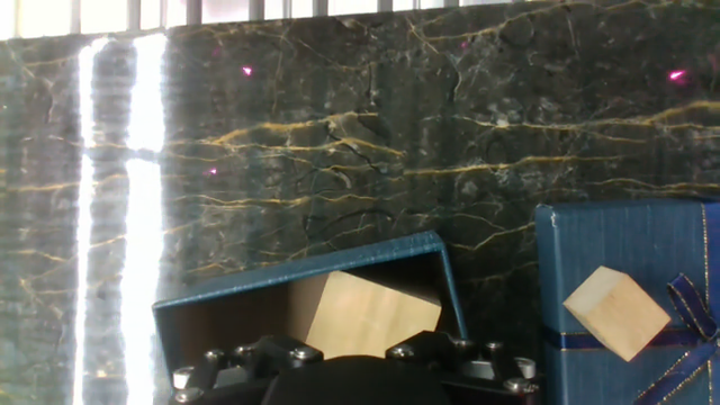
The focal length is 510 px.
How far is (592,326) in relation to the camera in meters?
0.24

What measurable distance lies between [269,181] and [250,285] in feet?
0.27

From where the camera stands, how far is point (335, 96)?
0.31 m

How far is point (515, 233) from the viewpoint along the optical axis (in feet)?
0.99

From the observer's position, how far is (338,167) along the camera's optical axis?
309 millimetres

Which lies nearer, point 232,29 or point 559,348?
point 559,348

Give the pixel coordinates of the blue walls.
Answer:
[304, 284]

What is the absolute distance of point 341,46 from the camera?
30.8cm

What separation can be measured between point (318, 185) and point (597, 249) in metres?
0.16

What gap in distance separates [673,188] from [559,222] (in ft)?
0.27

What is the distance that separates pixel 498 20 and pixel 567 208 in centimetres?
11.8

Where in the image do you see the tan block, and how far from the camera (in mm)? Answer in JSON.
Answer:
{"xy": [371, 317], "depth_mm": 251}

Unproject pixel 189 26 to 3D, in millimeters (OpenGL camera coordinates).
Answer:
(-108, 106, -316)

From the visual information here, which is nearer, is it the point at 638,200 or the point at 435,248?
the point at 435,248

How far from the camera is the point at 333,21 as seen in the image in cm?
30.9

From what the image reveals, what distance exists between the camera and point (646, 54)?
0.963ft

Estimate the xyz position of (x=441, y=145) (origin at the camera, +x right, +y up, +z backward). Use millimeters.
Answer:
(47, 31, -304)

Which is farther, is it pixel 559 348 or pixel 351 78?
pixel 351 78

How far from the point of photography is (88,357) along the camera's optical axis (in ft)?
1.06
